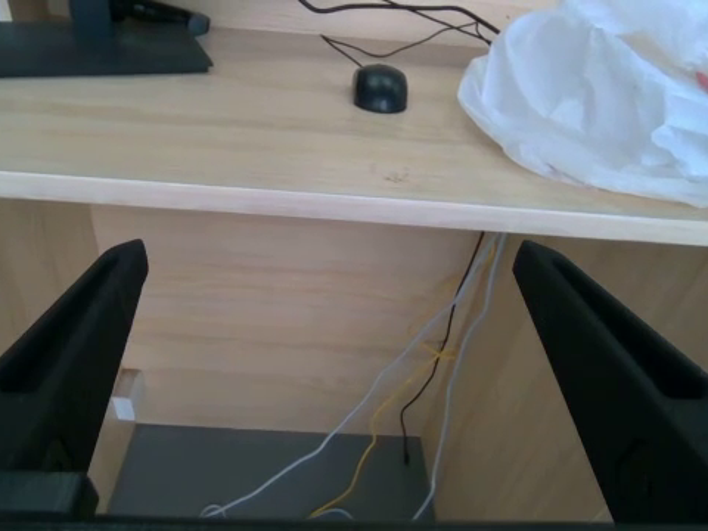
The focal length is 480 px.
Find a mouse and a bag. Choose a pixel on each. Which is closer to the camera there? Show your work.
Mouse: pixel (379, 81), depth ~ 44.2 cm
Bag: pixel (615, 90), depth ~ 29.6 cm
Comparison: 29.6 < 44.2
Closer: bag
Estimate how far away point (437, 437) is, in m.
1.093
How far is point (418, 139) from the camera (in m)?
0.393
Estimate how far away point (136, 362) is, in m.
1.096
